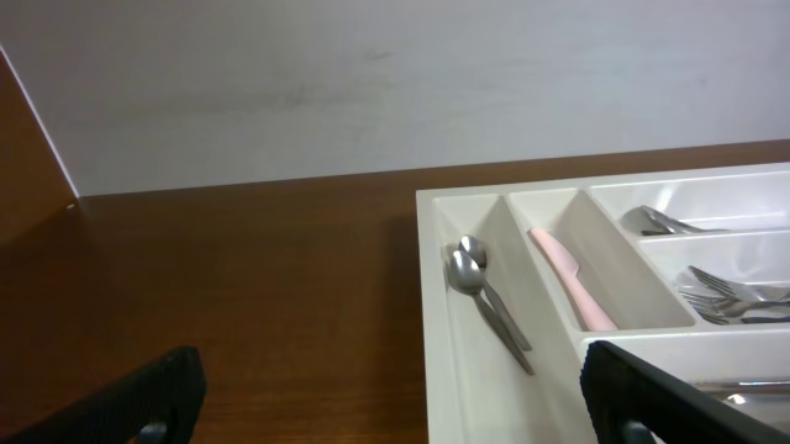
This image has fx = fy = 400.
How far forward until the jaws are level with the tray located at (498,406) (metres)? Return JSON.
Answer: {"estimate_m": 0.114}
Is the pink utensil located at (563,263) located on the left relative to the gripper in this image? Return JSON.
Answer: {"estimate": false}
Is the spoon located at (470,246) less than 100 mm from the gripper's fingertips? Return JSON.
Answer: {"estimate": false}
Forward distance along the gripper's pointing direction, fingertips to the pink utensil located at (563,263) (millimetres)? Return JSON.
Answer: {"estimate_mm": 255}
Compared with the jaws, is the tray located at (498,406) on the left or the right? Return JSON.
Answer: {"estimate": "right"}
